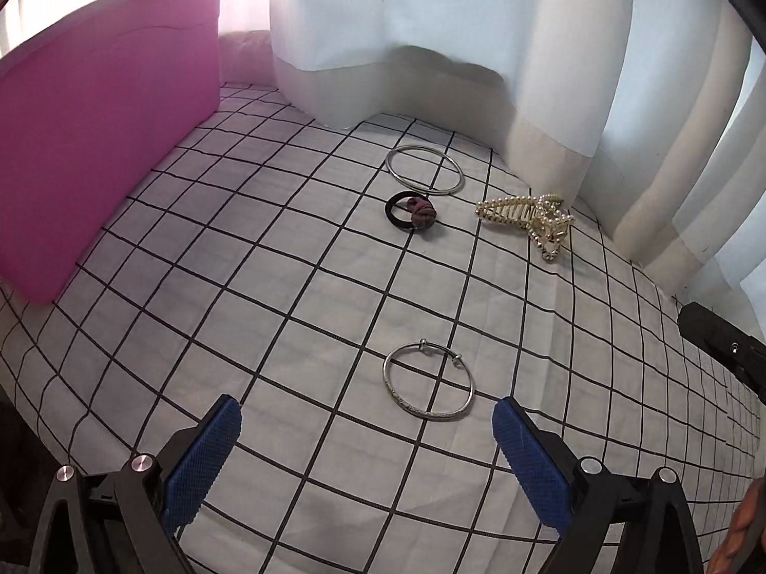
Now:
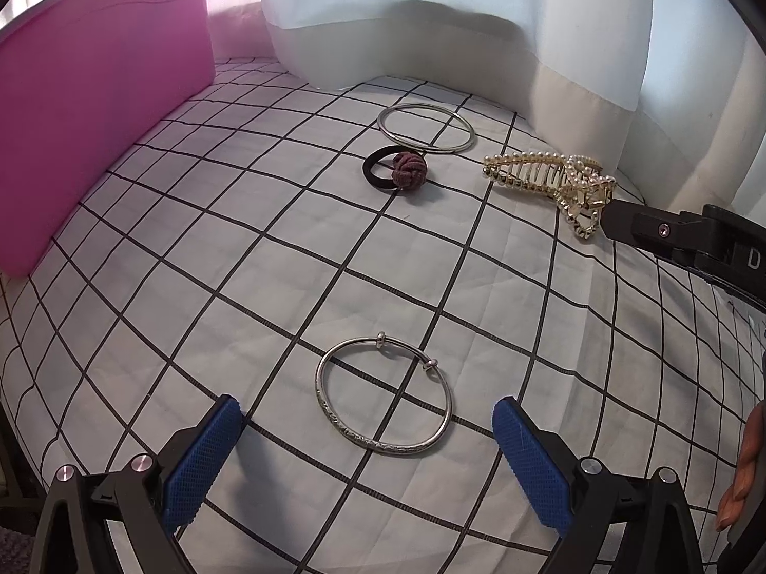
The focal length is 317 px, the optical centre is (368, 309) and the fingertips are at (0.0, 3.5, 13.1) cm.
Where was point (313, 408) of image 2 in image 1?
[383, 395]
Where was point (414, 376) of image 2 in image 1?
[446, 366]
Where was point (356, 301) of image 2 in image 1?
[400, 317]
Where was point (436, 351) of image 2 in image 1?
[458, 348]
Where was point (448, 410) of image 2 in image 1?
[472, 387]
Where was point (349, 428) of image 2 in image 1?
[411, 405]
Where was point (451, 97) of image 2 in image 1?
[438, 136]
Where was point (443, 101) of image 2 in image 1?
[434, 141]
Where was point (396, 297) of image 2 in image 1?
[426, 313]
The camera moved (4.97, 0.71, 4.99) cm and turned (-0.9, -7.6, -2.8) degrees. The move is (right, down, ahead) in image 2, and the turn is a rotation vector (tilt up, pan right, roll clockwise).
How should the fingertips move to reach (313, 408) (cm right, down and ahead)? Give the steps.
Same point in image 1: (383, 395)
Lens distortion: small
Without the rotation = (383, 395) rotated by (0.9, 7.6, 2.8) degrees = (421, 393)
Shift in x = 421 − 313 = 108 px
Pixels from centre = 421 − 368 = 53 px
Depth = (focal length × move right − pixels from centre × move ahead) ÷ shift = (317 × 4.97 − 53 × 4.99) ÷ 108 = (1575.49 − 264.47) ÷ 108 = 1311.02 ÷ 108 = 12.1 cm
Right of the camera ≈ -2.2 cm
Down from the camera ≈ 4.0 cm
From the fingertips = (right, down, depth) − fingertips = (-2.2, 4.0, 12.1) − (0.0, 3.5, 13.1) = (-2.2, 0.5, -1.0) cm
Between the fingers? maybe
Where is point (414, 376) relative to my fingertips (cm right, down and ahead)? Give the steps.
Same point in image 1: (446, 366)
Lens distortion: small
Without the rotation = (446, 366) rotated by (0.9, 7.6, 2.8) degrees = (489, 368)
Shift in x = 489 − 414 = 75 px
Pixels from centre = 489 − 368 = 121 px
Depth = (focal length × move right − pixels from centre × move ahead) ÷ shift = (317 × 4.97 − 121 × 4.99) ÷ 75 = (1575.49 − 603.79) ÷ 75 = 971.7 ÷ 75 = 13.0 cm
Right of the camera = (x − centre x) × depth ÷ focal length = (414 − 368) × 13.0 ÷ 317 = 1.9 cm
Down from the camera = (y − centre y) × depth ÷ focal length = (376 − 309) × 13.0 ÷ 317 = 2.7 cm
From the fingertips = (right, down, depth) − fingertips = (1.9, 2.7, 13.0) − (0.0, 3.5, 13.1) = (1.9, -0.8, -0.1) cm
Between the fingers? yes
